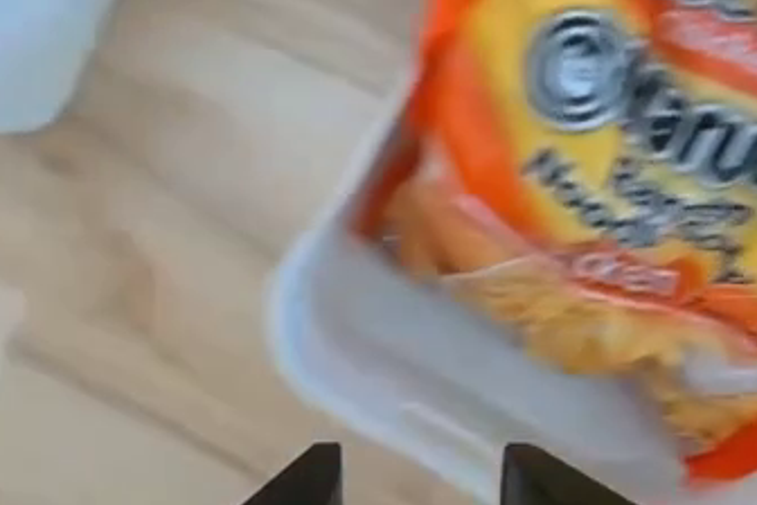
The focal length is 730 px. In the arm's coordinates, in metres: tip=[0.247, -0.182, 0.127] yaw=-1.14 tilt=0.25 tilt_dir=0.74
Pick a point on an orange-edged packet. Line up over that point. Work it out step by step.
Orange-edged packet: at (731, 190)
Where the gripper would land: (418, 358)
Offset right in the picture: about 0.065 m
Offset up in the picture: about 0.047 m
Picture right, in the arm's axes = (cos(yaw), sin(yaw)) = (cos(-1.14), sin(-1.14)) = (0.418, -0.909)
Picture up, in the arm's axes = (-sin(yaw), cos(yaw)) = (0.909, 0.418)
Move = offset right * picture right + offset up * picture up = 0.065 * (0.418, -0.909) + 0.047 * (0.909, 0.418) = (0.070, -0.039) m
Target = tip + move = (0.247, -0.182) + (0.070, -0.039) = (0.317, -0.221) m
Length of the move = sqrt(0.070^2 + (-0.039)^2) = 0.080 m
Lined up before the move (within 0.02 m)? 0.080 >= 0.02, so no
